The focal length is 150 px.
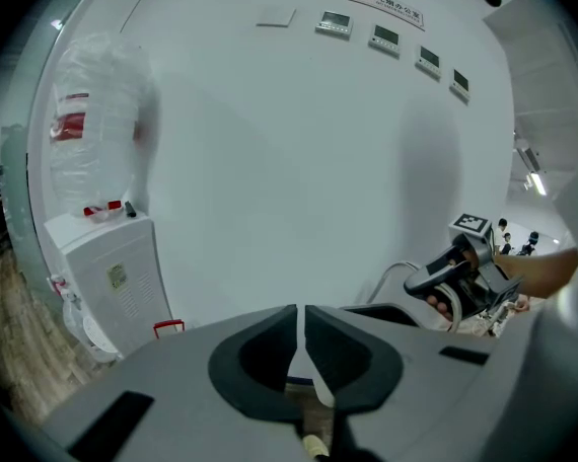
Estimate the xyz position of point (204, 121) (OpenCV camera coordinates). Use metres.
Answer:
(-0.216, -0.274, 0.311)

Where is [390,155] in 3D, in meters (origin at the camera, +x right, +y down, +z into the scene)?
(0.240, -0.182, 0.298)

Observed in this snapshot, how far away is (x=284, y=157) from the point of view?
32.7cm

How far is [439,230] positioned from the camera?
1.116 feet

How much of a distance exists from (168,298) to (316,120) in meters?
0.80

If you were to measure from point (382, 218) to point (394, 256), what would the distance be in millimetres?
129

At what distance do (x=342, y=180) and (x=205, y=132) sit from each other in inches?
14.09

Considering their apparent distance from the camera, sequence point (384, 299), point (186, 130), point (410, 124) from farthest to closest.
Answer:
point (384, 299) → point (186, 130) → point (410, 124)

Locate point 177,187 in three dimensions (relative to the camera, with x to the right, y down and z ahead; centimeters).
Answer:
(-31.1, -11.9, 37.3)

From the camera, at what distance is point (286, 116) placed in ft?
0.97

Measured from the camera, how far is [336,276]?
41.2 cm

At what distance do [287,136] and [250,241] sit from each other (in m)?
0.27

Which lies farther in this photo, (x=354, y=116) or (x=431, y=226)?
(x=431, y=226)

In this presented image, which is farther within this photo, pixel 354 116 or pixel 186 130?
pixel 186 130

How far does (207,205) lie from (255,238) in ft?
0.51

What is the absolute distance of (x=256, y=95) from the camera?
28.5cm

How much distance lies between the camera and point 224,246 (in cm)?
41.5

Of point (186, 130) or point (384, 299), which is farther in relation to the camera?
point (384, 299)

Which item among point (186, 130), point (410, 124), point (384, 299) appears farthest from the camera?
point (384, 299)

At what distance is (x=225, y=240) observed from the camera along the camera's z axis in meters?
0.41

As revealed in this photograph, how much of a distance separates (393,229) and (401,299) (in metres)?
0.28

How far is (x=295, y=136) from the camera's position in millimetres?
310

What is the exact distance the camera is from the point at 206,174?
356mm
